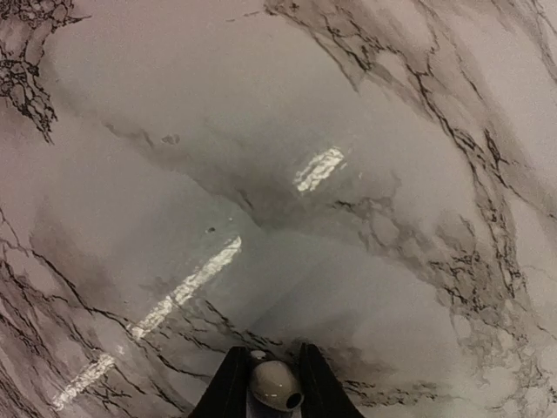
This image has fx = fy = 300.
Prompt: I'd like the distance from the camera to pixel (378,16). Give it in cm.
Response: 9.7 centimeters

Prompt: Is pixel (336,281) less than 5.6 centimeters from the camera? True or false?
Response: false

Prompt: camera to pixel (59,37) distance pls
Give it in cm.
Response: 9.8 centimeters

Prompt: For this image, determine the depth of pixel (303,185). Give it in cm.
Response: 9.6 centimeters

Prompt: Can you tell how far pixel (43,60) is from the camera? Give it in cm.
Response: 9.8 centimeters

Prompt: depth from camera for pixel (41,103)
Give it in cm.
Response: 9.7 centimeters

Prompt: Along the viewing direction, how far away is pixel (432,362)? Give it in cm.
Response: 9.5 centimeters

